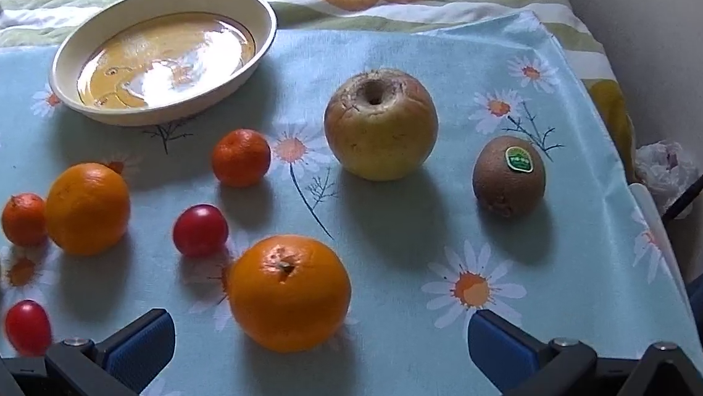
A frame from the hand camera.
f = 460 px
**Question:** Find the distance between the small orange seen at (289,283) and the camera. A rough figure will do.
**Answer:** about 21 cm

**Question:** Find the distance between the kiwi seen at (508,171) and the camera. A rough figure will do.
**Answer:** about 27 cm

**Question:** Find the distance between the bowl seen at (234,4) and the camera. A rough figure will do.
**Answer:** about 41 cm

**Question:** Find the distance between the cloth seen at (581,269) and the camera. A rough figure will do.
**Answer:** about 27 cm

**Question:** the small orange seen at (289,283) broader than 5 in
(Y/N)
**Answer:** N

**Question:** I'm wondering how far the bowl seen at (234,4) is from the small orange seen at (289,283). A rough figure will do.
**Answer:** about 31 cm

